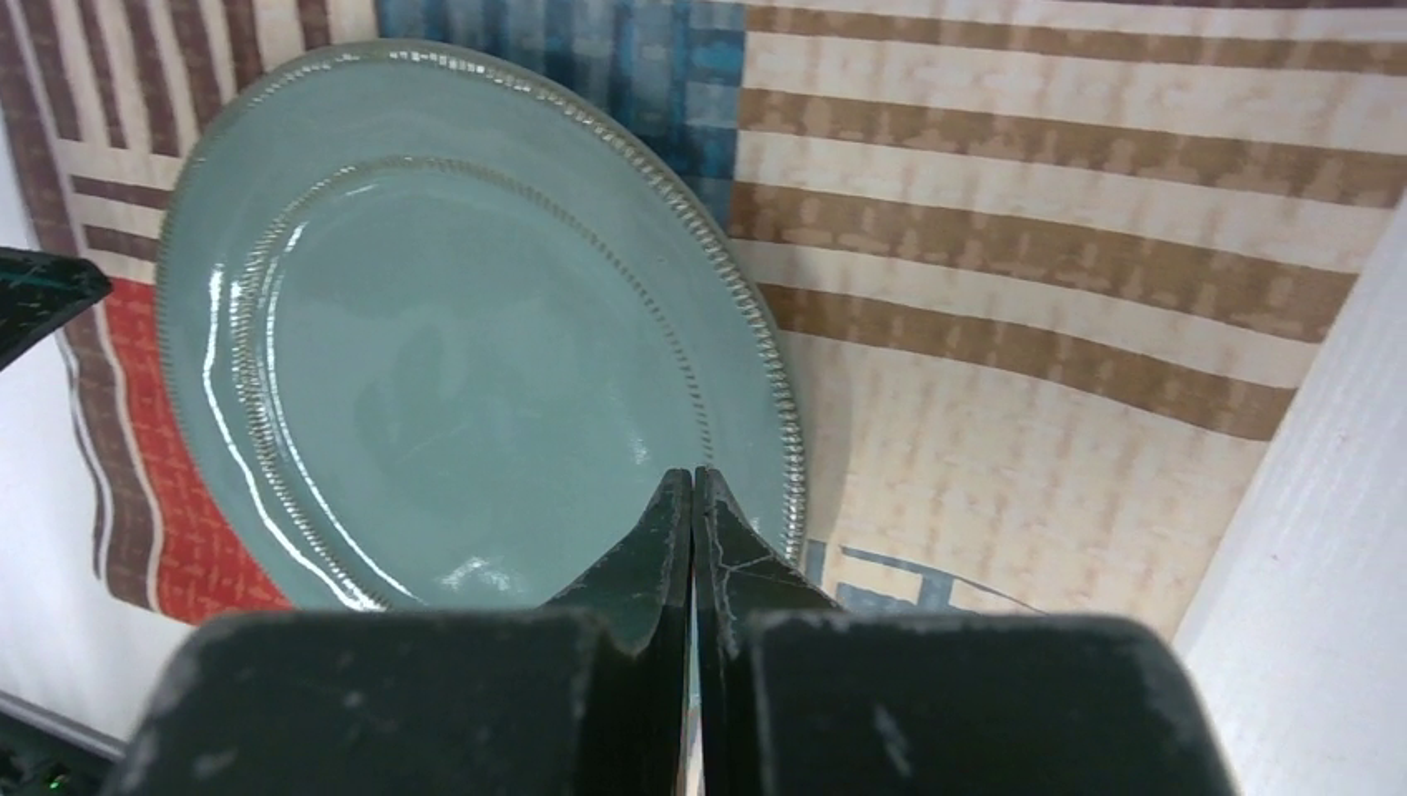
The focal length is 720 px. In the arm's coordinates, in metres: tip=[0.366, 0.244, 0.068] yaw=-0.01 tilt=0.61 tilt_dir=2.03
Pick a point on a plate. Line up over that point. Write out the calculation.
Plate: pixel (472, 340)
Going straight down, the gripper lands at: (737, 418)
Gap right in the image ~ -0.084 m
Gap up in the image ~ 0.010 m
Image right, in the arm's axes = (cos(yaw), sin(yaw)) = (cos(-0.01), sin(-0.01)) = (1.000, -0.010)
Image up, in the arm's axes = (-sin(yaw), cos(yaw)) = (0.010, 1.000)
Move = gap right * image right + gap up * image up = -0.084 * (1.000, -0.010) + 0.010 * (0.010, 1.000) = (-0.084, 0.011) m
New position = tip + move = (0.366, 0.244) + (-0.084, 0.011) = (0.282, 0.255) m
Length of the move = sqrt((-0.084)**2 + 0.011**2) = 0.085 m
Lined up before the move (within 0.02 m)? 0.085 >= 0.02, so no
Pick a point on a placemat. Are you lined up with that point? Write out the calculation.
Placemat: pixel (1052, 198)
Going straight down, the gripper lands at: (737, 418)
Gap right in the image ~ 0.067 m
Gap up in the image ~ 0.055 m
Image right, in the arm's axes = (cos(yaw), sin(yaw)) = (cos(-0.01), sin(-0.01)) = (1.000, -0.010)
Image up, in the arm's axes = (-sin(yaw), cos(yaw)) = (0.010, 1.000)
Move = gap right * image right + gap up * image up = 0.067 * (1.000, -0.010) + 0.055 * (0.010, 1.000) = (0.068, 0.054) m
New position = tip + move = (0.366, 0.244) + (0.068, 0.054) = (0.434, 0.298) m
Length of the move = sqrt(0.068**2 + 0.054**2) = 0.087 m
Lined up (within 0.02 m)? 0.087 >= 0.02, so no
